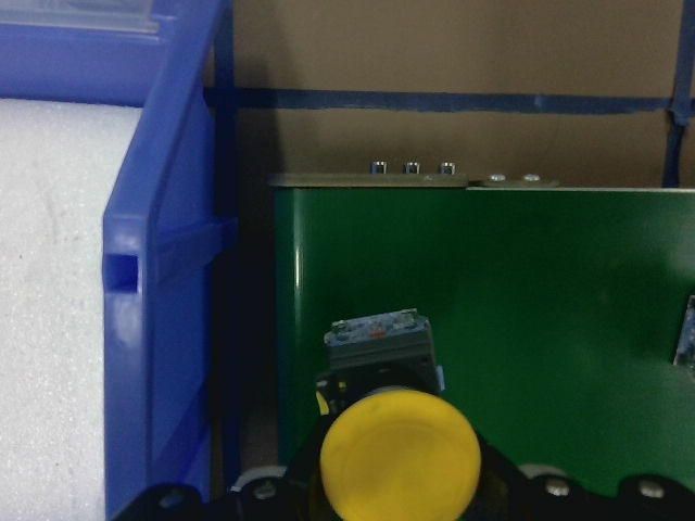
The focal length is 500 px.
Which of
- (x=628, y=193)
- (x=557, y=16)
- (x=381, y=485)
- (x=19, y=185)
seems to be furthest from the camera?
(x=557, y=16)

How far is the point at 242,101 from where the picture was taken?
26.2 cm

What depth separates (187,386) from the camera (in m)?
0.221

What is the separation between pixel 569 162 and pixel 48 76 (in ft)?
0.844

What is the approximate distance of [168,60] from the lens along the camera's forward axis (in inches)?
6.99

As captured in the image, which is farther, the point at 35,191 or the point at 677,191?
the point at 35,191

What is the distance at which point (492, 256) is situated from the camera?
209 millimetres

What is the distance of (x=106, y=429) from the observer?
0.468ft

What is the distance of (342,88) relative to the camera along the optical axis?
10.36 inches

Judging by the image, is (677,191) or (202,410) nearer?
(677,191)

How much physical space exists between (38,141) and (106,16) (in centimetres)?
7.4

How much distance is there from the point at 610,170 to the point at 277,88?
0.186m

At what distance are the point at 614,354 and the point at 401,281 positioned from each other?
9.9 cm

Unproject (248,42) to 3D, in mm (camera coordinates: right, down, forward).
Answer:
(-52, -113, 258)

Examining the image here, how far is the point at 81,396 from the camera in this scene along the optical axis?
0.250 m

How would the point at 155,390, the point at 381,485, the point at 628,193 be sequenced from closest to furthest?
the point at 381,485
the point at 155,390
the point at 628,193

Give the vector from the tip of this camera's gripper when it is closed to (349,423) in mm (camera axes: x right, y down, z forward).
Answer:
(-13, -20, -43)

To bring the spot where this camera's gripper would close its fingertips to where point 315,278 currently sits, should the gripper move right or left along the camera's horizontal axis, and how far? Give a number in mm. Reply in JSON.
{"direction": "left", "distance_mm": 27}

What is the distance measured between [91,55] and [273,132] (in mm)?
90

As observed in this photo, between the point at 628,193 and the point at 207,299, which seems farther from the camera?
the point at 207,299

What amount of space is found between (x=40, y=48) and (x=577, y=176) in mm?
262

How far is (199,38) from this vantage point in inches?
7.40

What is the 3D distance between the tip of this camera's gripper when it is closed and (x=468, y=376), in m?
0.068

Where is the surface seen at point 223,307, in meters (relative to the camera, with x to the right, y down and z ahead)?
(-0.070, 0.025, 0.276)

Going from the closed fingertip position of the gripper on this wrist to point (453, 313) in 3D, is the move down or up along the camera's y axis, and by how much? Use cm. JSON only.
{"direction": "up", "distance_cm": 3.6}

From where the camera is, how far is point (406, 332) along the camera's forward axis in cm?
15.4

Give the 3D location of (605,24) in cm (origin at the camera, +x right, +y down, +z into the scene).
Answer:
(13.4, -12.6, 26.4)
